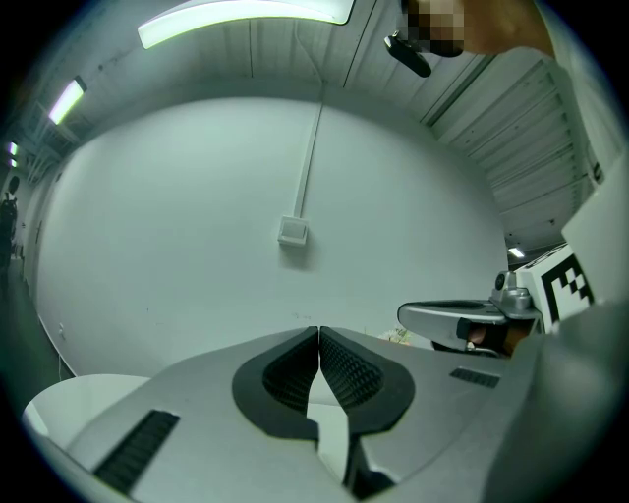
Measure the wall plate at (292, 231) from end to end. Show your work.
Physical size ≈ 9.0 cm
Opposite edges: (291, 245), (295, 217)
Apparent size = √((295 - 291)² + (245 - 217)²) = 28 px
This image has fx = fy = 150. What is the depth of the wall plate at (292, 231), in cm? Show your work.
Depth = focal length × physical size / apparent size = 150 × 9.0 / 28 = 48.2 cm
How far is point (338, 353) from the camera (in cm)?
7.9
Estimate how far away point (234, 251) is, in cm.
44.3
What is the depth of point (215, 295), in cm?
40.8
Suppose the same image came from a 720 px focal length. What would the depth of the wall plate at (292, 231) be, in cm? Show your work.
Depth = focal length × physical size / apparent size = 720 × 9.0 / 28 = 231.4 cm
